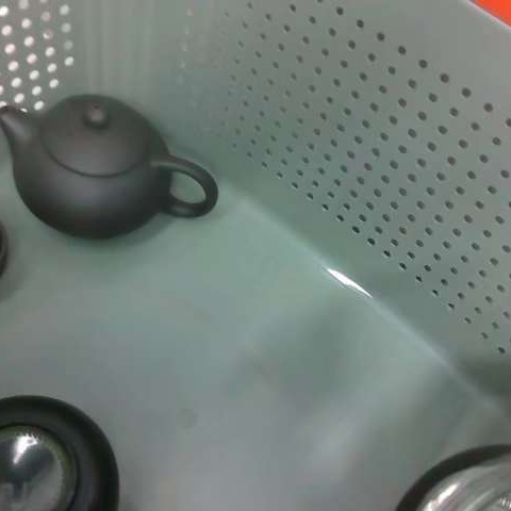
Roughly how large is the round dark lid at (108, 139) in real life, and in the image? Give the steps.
Real size ≈ 5.4 cm
Edges: (44, 118), (146, 152)
Size in the image = sqrt((146 - 44)^2 + (152 - 118)^2) = 108 px
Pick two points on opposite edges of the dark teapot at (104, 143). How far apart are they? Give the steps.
Real size ≈ 7.2 cm
Edges: (93, 95), (125, 232)
Size in the image = sqrt((125 - 93)^2 + (232 - 95)^2) = 141 px
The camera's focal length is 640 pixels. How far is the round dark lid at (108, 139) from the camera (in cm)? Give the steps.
Distance from the camera = focal length * real size / size in the image = 640 * 5.4 / 108 = 32.0 cm
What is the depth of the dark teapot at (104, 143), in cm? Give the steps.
Distance from the camera = focal length * real size / size in the image = 640 * 7.2 / 141 = 32.7 cm
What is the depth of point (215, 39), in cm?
31.4
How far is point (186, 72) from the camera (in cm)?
33.9
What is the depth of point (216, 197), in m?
0.350
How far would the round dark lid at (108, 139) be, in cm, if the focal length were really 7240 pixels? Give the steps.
Distance from the camera = focal length * real size / size in the image = 7240 * 5.4 / 108 = 362.0 cm
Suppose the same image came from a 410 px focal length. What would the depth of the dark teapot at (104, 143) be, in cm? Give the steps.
Distance from the camera = focal length * real size / size in the image = 410 * 7.2 / 141 = 20.9 cm
